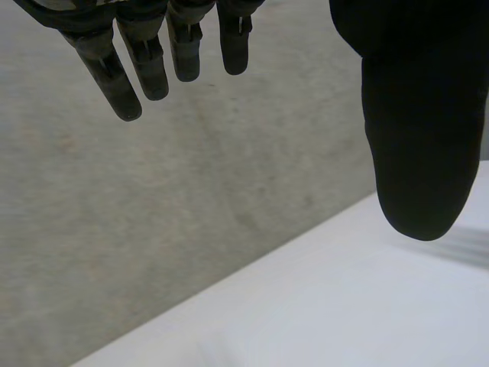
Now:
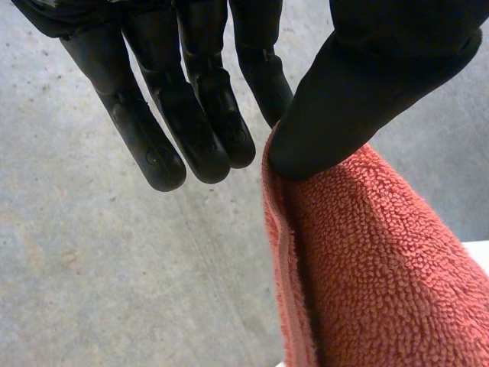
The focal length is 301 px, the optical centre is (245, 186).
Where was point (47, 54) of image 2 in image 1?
out of view
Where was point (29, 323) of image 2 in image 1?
[32, 199]
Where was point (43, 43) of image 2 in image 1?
out of view
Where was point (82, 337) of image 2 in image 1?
[83, 216]
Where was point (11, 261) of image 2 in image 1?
[7, 139]
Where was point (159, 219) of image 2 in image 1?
[156, 110]
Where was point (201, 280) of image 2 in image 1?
[197, 174]
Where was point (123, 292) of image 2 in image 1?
[120, 179]
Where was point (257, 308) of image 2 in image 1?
[250, 205]
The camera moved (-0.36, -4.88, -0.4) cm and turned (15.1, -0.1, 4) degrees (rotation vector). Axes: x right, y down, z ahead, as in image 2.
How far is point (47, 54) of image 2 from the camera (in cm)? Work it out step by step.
In image 1: out of view, so can't triangulate
Estimated depth ≈ 65.2 cm
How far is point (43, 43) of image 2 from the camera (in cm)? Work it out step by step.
In image 1: out of view, so can't triangulate
Estimated depth ≈ 65.2 cm
